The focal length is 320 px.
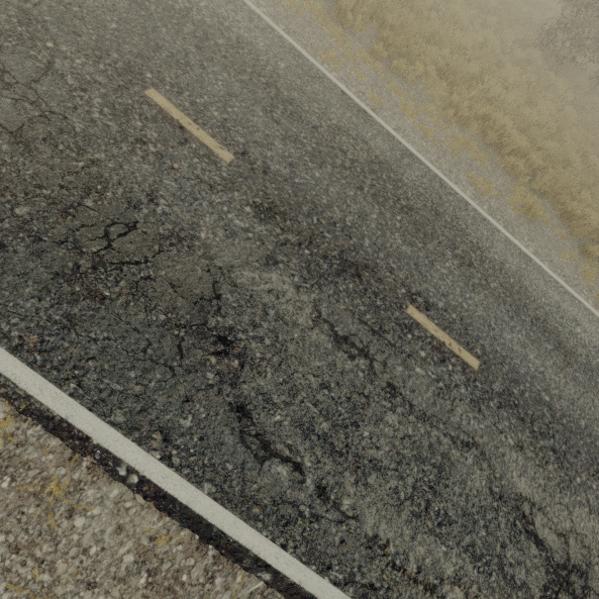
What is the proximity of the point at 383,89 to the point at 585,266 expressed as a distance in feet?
22.2

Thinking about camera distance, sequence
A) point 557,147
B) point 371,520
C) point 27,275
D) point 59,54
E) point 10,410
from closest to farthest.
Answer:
point 10,410, point 27,275, point 371,520, point 59,54, point 557,147

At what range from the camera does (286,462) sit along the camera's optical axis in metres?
3.62

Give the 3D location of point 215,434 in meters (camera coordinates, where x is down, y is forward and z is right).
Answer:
(1.46, 3.44, -0.90)

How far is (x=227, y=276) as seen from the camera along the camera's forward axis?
4.07 m

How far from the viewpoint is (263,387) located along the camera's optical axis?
3791 millimetres

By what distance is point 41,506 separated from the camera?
9.29ft

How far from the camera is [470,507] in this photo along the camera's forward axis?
170 inches

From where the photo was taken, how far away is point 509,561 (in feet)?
14.1

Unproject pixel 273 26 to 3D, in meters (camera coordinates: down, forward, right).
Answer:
(-5.49, 6.54, -0.54)

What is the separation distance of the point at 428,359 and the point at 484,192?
495 cm

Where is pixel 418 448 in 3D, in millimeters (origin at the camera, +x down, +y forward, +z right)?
(1980, 4312, 1572)

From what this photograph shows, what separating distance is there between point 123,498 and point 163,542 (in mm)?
558

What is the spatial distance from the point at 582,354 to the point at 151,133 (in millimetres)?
8640

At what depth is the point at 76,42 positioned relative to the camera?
4.37m

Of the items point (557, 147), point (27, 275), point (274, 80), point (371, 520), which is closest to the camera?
point (27, 275)

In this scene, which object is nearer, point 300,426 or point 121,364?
point 121,364

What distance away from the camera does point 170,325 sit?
3.61 m

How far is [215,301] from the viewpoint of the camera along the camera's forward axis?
391 cm

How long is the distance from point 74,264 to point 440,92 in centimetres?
916

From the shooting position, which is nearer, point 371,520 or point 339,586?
point 339,586

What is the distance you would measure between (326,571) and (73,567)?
244cm
